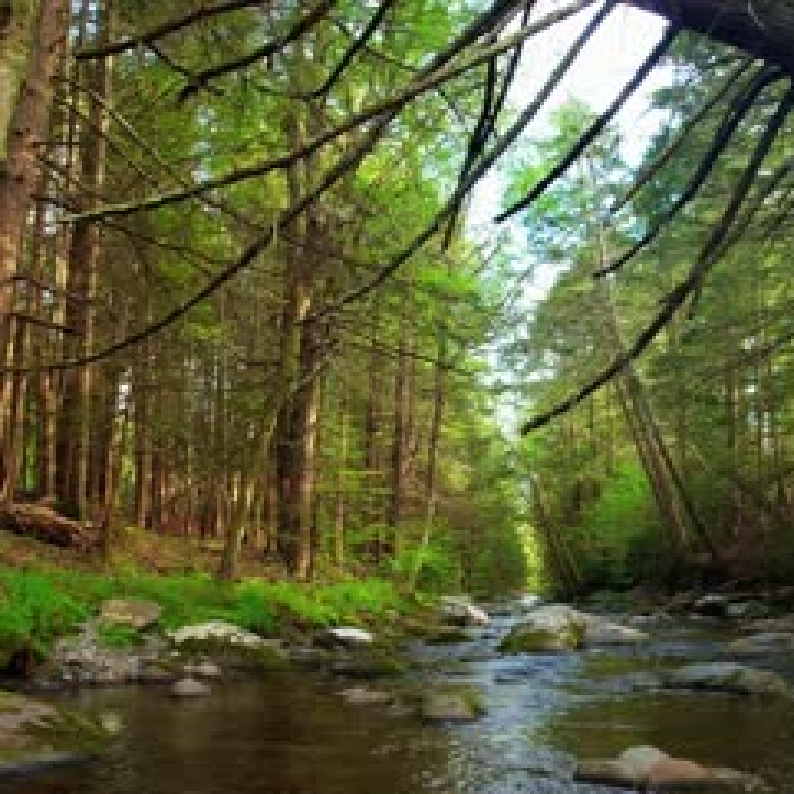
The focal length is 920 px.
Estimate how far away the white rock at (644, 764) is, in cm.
447.3
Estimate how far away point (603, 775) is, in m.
4.418
